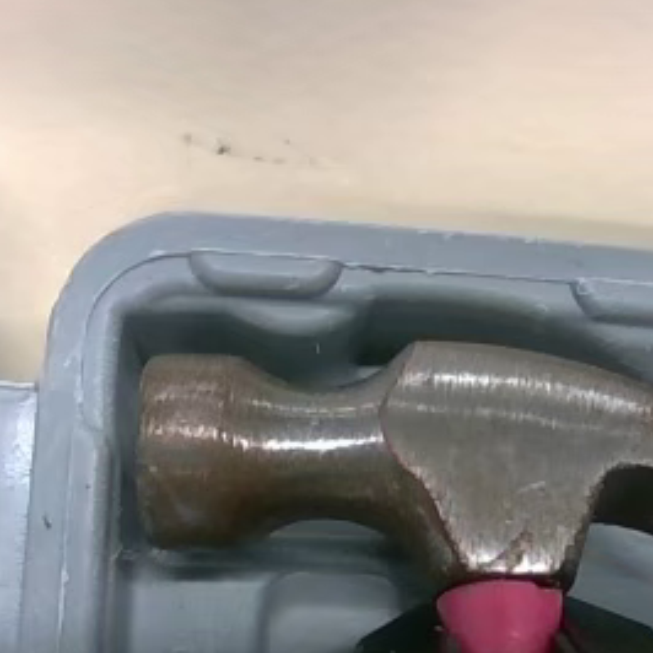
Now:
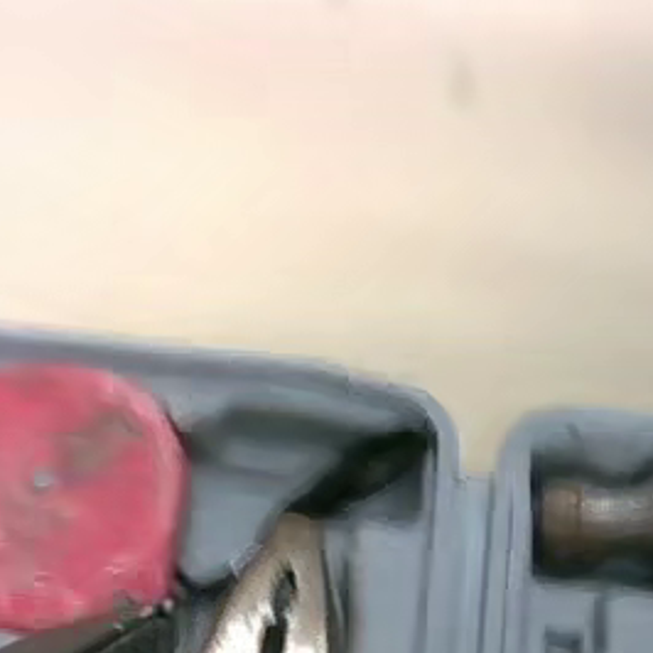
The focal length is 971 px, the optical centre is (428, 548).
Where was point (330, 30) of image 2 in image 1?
out of view
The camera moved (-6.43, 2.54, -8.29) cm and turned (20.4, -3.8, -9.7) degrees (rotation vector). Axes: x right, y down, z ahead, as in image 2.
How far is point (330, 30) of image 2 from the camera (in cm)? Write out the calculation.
In image 1: out of view, so can't triangulate
Depth by eye ≈ 30.5 cm
